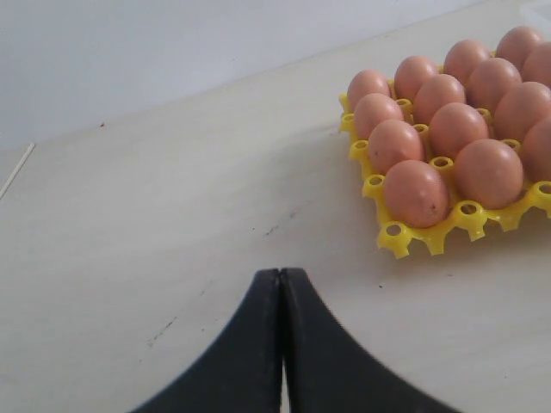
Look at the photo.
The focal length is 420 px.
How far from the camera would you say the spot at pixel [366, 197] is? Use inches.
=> 13.7 in
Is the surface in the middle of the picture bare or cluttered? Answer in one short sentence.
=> It is bare.
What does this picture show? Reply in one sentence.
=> Rows of brown eggs sit in a yellow tray on a pale tabletop, with a dark gripper at the bottom of the view.
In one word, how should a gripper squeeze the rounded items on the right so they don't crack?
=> Gently
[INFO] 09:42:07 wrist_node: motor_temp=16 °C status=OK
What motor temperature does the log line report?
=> 16 °C
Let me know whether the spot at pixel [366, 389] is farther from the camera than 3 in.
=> nope
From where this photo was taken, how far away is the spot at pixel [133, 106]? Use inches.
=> 26.0 in
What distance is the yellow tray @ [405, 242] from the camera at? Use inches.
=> 11.0 in
